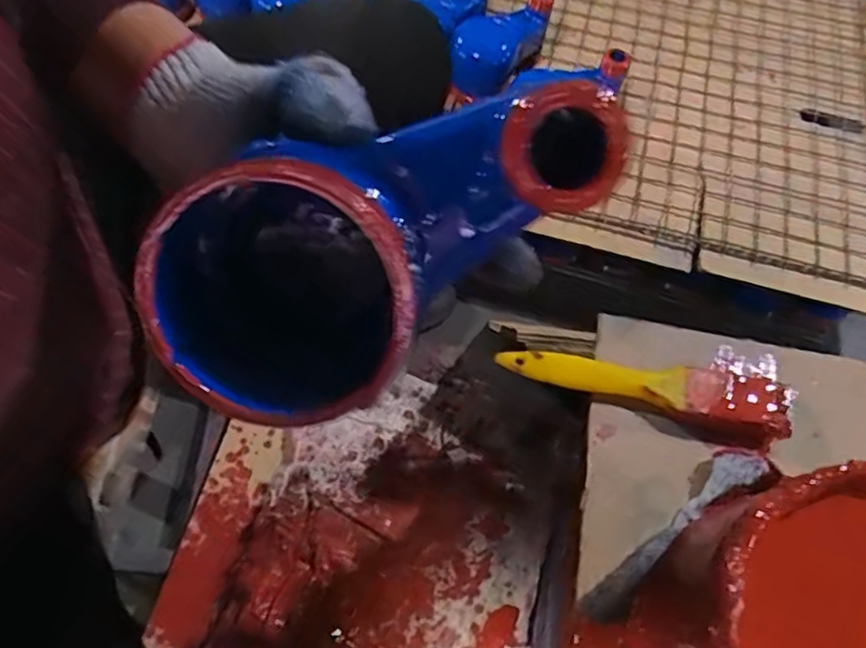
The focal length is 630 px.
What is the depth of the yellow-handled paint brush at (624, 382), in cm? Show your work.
Edges: (495, 355), (786, 408)
Physical size across the view ≈ 18.4 cm
Size in pixels = √((786 - 495)² + (408 - 355)²) = 296 px
Depth = focal length × physical size / size in pixels = 630 × 18.4 / 296 = 39.2 cm
